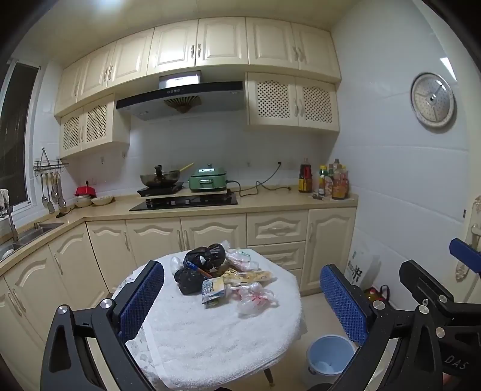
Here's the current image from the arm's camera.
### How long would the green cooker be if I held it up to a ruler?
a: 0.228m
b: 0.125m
a

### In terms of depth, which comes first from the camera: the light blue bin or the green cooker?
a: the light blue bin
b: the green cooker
a

